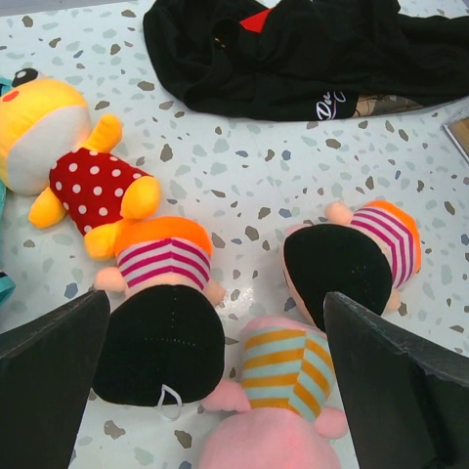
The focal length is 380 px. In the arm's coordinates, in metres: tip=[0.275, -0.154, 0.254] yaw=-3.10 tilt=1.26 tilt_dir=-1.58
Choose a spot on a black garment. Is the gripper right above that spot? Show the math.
Black garment: pixel (319, 51)
Going straight down, the gripper lands at: (191, 350)
Gap right in the picture ~ 0.150 m
Gap up in the picture ~ 0.381 m
Picture right, in the arm's axes = (cos(yaw), sin(yaw)) = (cos(-3.10), sin(-3.10)) = (-0.999, -0.042)
Picture up, in the arm's axes = (-sin(yaw), cos(yaw)) = (0.042, -0.999)
Move = gap right * picture right + gap up * picture up = 0.150 * (-0.999, -0.042) + 0.381 * (0.042, -0.999) = (-0.134, -0.387) m
New position = tip + move = (0.275, -0.154) + (-0.134, -0.387) = (0.141, -0.541) m
Distance to move = sqrt((-0.134)**2 + (-0.387)**2) = 0.410 m
Lined up (within 0.02 m)? 0.410 >= 0.02, so no
